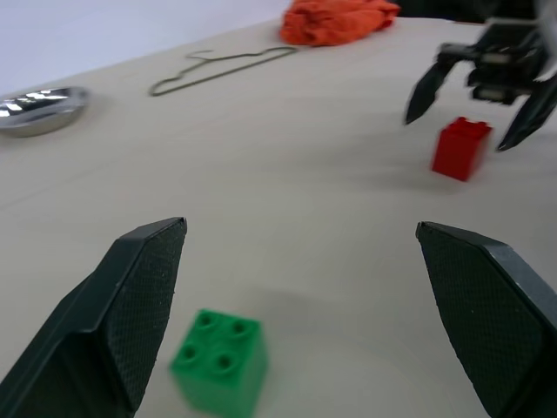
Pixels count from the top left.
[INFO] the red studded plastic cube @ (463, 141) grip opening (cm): 3.8
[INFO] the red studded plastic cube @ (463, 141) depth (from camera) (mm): 266
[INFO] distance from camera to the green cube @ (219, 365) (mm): 141
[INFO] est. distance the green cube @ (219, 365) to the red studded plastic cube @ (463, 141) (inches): 9.5
